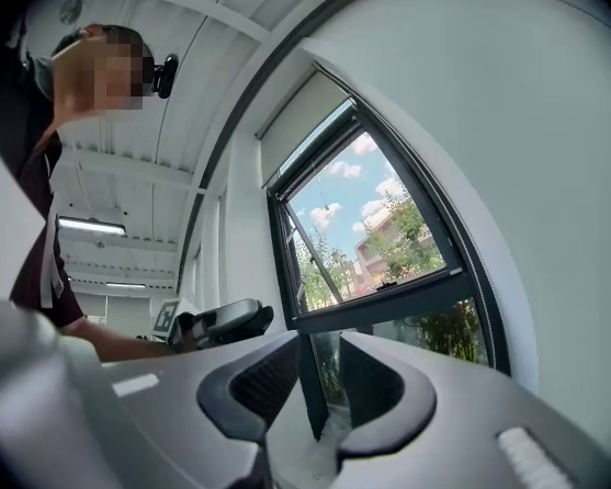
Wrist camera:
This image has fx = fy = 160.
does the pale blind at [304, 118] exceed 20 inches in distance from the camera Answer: yes
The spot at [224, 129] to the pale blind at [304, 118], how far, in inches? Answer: 37.2 inches
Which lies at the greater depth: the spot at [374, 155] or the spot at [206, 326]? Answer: the spot at [374, 155]
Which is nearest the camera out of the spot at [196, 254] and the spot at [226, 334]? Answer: the spot at [226, 334]
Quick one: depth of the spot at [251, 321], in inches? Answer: 8.6 inches
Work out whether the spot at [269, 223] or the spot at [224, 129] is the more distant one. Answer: the spot at [224, 129]
